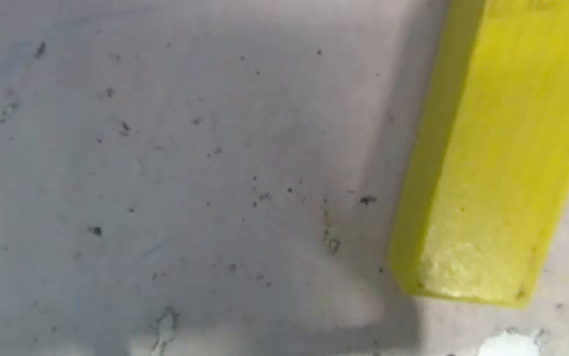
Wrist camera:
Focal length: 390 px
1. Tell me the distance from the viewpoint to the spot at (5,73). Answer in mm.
Approx. 75 mm.
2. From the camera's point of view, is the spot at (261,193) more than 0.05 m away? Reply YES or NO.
YES.
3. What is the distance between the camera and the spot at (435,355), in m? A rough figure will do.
Approx. 0.10 m.
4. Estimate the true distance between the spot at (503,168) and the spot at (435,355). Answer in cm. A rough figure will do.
Approx. 5 cm.
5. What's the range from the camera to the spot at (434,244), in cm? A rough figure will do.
Approx. 8 cm.
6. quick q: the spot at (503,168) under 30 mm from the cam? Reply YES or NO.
NO.
